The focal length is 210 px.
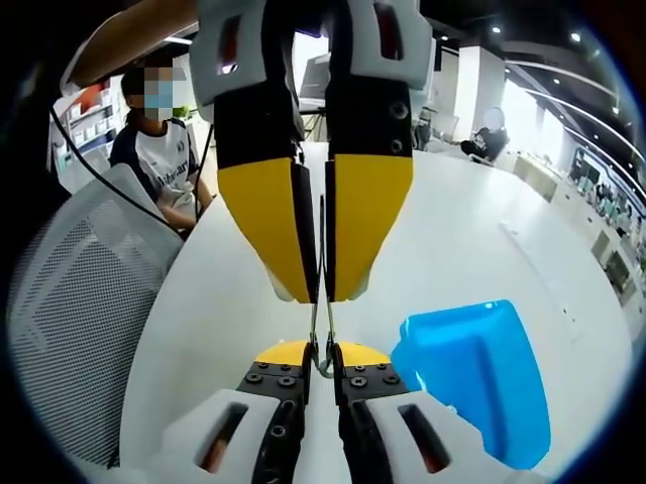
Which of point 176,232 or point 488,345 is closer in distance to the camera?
point 488,345

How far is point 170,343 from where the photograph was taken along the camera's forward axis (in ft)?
0.505

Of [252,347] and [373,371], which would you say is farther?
[252,347]

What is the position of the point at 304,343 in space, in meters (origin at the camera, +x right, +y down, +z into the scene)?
(-0.010, 0.048, 0.099)

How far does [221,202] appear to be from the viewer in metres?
0.354

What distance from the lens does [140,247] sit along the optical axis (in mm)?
193

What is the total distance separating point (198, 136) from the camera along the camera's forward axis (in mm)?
2579

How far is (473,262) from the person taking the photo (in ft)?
0.820

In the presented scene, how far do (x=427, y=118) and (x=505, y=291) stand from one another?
2.622 meters

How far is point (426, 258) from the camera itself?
0.837 ft

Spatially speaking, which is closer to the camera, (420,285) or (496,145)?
(420,285)

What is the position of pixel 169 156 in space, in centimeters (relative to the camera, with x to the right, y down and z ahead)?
(-56.1, -32.5, 56.7)

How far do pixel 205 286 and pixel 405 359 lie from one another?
211mm

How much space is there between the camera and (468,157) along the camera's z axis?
158.2 cm

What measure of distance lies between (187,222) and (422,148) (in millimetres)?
2507

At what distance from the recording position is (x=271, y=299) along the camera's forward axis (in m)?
0.205

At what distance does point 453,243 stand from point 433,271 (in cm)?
8.2

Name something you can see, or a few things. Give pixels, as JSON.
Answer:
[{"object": "thin metal tweezers", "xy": [314, 329]}]
